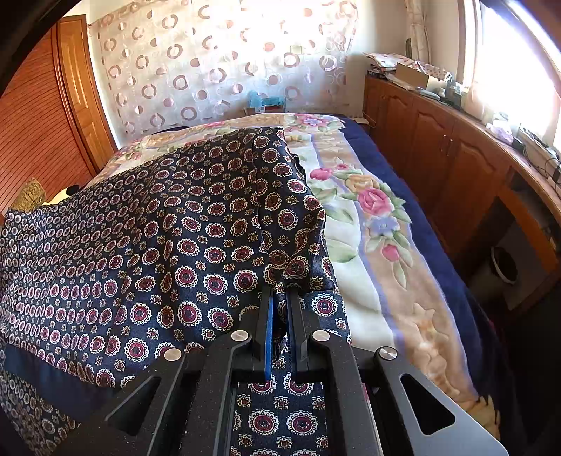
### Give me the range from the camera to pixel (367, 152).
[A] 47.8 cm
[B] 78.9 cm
B

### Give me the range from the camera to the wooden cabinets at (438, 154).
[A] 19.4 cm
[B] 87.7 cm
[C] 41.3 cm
B

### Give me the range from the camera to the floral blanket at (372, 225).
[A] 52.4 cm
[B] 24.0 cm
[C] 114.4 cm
A

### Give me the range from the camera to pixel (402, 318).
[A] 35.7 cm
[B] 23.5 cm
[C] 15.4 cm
A

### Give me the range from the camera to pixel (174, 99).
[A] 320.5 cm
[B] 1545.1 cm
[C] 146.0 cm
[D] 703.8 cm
C

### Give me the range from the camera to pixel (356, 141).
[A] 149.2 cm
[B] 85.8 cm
B

